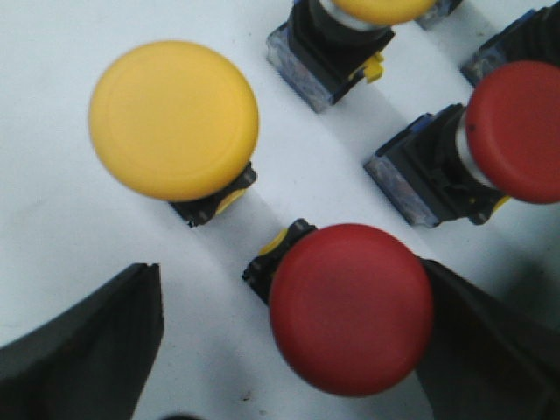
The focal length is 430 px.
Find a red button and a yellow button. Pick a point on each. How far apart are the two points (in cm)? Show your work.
Red button: at (351, 301), depth ≈ 9.6 cm
Yellow button: at (173, 113), depth ≈ 9.7 cm
Gap across the image ≈ 5.8 cm
Depth gap = 9.7 - 9.6 = 0.1 cm
Straight-line distance = √(gap across the image² + depth gap²) = √(5.8² + 0.1²) = 5.8 cm
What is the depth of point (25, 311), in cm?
15.4
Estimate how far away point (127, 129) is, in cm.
9.5
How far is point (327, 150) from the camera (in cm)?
18.1
